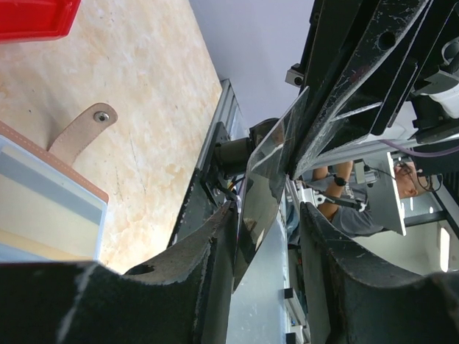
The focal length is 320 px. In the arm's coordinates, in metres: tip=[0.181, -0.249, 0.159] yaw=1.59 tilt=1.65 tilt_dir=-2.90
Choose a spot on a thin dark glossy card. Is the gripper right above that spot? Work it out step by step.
Thin dark glossy card: pixel (266, 182)
Spot straight below the gripper: (17, 274)
Gap right in the picture ~ -0.018 m (measured in the arm's xy plane; from this camera angle, the point appears right of the landing spot)
Gap up in the picture ~ -0.005 m (measured in the arm's xy plane; from this camera angle, the point appears above the landing spot)
Picture right, in the arm's axes = (cos(yaw), sin(yaw)) = (cos(1.59), sin(1.59)) = (-0.019, 1.000)
Picture up, in the arm's axes = (-sin(yaw), cos(yaw)) = (-1.000, -0.019)
Move = gap right * picture right + gap up * picture up = -0.018 * (-0.019, 1.000) + (-0.005) * (-1.000, -0.019) = (0.005, -0.018) m
Goal = tip + move = (0.181, -0.249) + (0.005, -0.018) = (0.186, -0.267) m
Distance to move = sqrt(0.005**2 + (-0.018)**2) = 0.019 m
Lined up (within 0.02 m)? 0.019 < 0.02, so yes
